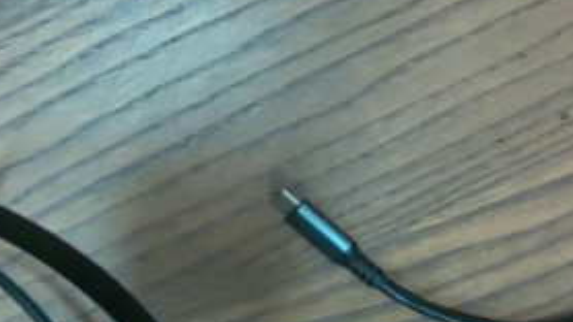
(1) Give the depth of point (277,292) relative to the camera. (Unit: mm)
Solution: 218 millimetres
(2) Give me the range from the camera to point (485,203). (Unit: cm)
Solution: 22.7 centimetres
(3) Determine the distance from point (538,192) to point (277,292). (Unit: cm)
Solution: 9.3 centimetres
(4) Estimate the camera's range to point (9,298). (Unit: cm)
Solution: 20.5 centimetres
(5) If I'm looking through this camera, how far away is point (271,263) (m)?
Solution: 0.217 metres
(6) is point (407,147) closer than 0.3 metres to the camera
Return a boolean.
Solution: true
